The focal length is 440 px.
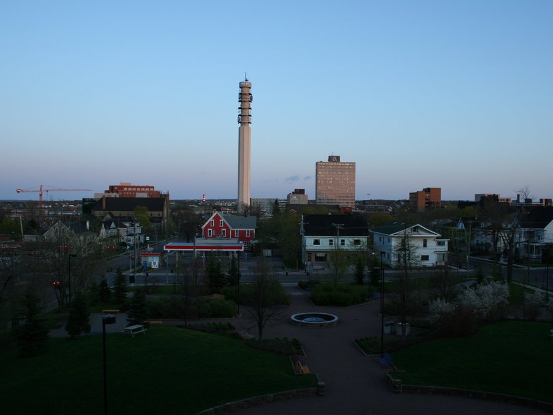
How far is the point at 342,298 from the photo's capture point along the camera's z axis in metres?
31.8

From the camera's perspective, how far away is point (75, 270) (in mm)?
31202

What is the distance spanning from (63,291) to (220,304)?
11739 mm

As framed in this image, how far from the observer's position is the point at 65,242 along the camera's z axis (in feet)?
110

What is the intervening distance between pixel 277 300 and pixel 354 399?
15.4m

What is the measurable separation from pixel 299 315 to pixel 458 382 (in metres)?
13.2

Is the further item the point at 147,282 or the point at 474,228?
the point at 474,228

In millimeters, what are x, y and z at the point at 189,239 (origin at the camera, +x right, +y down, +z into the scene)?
(-13766, 5169, 70361)

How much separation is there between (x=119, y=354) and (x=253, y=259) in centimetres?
3613

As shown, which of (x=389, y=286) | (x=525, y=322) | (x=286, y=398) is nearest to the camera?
(x=286, y=398)

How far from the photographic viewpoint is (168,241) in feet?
247

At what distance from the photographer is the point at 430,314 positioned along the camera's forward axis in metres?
26.4

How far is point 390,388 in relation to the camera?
53.8 feet

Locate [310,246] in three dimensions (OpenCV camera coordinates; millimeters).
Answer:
(3951, 4526, 50779)

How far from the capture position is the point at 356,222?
2103 inches

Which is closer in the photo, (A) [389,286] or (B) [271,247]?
(A) [389,286]

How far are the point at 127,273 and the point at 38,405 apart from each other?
3270 cm

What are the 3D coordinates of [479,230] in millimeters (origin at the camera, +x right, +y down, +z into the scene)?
(27871, 3138, 60233)

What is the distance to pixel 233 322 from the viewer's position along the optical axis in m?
26.7

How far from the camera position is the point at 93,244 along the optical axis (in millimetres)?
34704

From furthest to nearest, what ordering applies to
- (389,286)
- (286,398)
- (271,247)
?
(271,247) > (389,286) > (286,398)

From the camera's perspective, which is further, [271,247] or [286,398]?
[271,247]

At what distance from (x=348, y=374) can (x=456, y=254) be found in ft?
149
